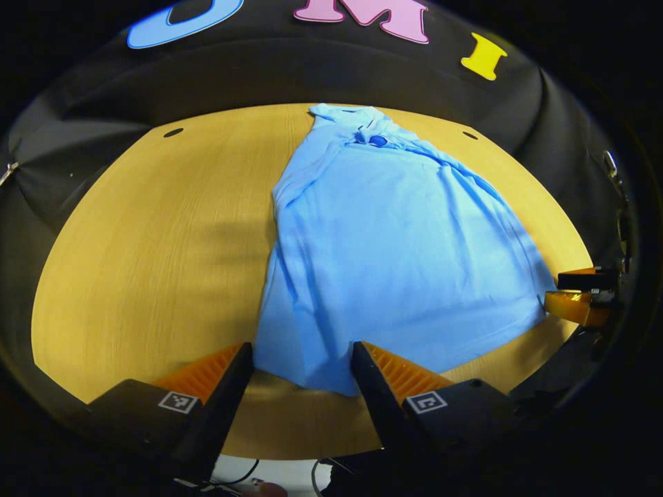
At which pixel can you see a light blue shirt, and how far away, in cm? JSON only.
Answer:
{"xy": [394, 242], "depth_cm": 18.5}

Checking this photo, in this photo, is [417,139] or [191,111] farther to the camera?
[191,111]

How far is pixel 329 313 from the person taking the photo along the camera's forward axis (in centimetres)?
14.1

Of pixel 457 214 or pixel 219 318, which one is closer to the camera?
pixel 219 318

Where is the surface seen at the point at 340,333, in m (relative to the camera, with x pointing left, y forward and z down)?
(-0.007, 0.134, 0.062)

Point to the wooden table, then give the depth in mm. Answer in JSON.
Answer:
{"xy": [152, 242], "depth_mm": 167}

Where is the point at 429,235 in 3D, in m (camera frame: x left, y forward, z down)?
(-0.092, 0.194, -0.014)

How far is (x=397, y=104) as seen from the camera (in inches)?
19.75

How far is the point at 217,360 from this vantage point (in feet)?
0.311

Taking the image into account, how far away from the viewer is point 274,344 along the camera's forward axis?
0.123m

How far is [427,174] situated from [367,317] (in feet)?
0.741

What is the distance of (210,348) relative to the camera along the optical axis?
0.119 m

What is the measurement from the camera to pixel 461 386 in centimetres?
6.2

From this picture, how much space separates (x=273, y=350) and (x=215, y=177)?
0.239m

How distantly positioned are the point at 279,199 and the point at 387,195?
0.112m

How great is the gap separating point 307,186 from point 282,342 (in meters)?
0.169

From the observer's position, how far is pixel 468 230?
0.666ft

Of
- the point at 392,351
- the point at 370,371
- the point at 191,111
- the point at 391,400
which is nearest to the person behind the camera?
the point at 391,400

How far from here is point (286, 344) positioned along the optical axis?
12.5 cm
